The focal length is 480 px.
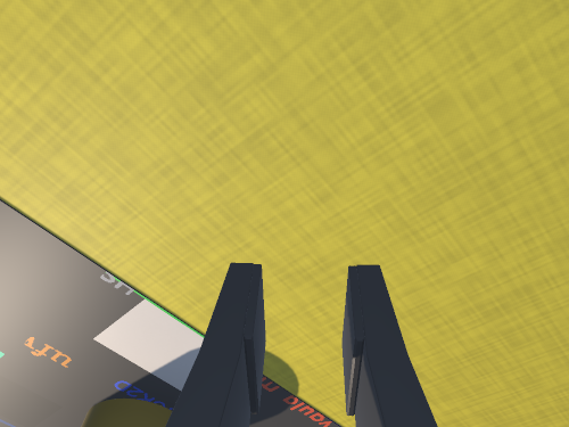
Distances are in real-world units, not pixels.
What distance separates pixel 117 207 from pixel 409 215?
8.9 cm

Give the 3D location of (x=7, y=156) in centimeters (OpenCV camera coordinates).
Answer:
(-8.0, -1.7, 14.5)

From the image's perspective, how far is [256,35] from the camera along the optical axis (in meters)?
0.118

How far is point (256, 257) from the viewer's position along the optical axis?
0.160m

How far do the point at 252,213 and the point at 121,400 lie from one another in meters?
0.119

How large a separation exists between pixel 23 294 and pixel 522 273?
0.569ft

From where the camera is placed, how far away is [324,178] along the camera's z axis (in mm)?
139

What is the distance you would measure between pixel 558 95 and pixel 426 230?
5.1 cm

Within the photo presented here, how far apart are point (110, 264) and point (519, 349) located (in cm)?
14.9

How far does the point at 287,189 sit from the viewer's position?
143mm

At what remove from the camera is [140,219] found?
0.154 metres

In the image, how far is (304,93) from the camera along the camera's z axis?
0.410 ft

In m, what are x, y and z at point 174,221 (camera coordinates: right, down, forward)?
(-0.034, 0.002, 0.154)

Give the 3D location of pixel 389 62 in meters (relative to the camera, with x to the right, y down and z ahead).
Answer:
(0.026, -0.037, 0.118)

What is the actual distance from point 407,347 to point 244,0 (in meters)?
0.132

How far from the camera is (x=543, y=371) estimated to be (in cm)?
18.1

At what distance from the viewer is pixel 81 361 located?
0.200 m

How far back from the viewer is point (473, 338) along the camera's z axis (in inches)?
6.84
